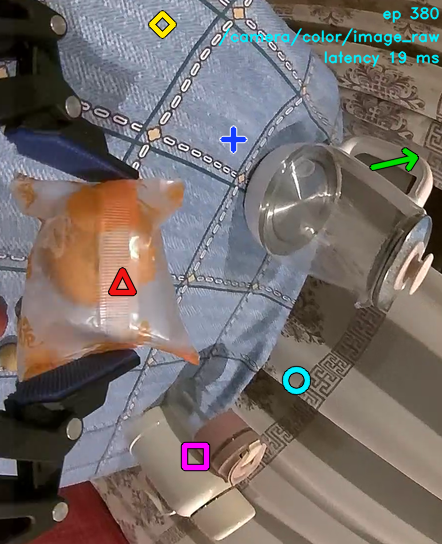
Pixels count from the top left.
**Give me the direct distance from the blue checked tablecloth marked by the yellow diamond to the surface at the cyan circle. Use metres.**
As the crow flies, the blue checked tablecloth marked by the yellow diamond to the surface at the cyan circle is 0.493 m.

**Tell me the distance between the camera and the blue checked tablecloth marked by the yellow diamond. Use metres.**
The image puts the blue checked tablecloth marked by the yellow diamond at a depth of 0.162 m.

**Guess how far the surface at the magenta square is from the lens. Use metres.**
From where the picture was taken, the surface at the magenta square is about 0.408 m away.

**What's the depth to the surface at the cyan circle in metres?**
Measured from the camera, the surface at the cyan circle is 0.463 m away.

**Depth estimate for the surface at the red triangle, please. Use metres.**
The range from the camera to the surface at the red triangle is 0.094 m.

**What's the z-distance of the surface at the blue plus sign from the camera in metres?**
The camera is separated from the surface at the blue plus sign by 0.279 m.

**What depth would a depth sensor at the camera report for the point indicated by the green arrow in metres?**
The distance from the camera to the point indicated by the green arrow is 0.279 m.

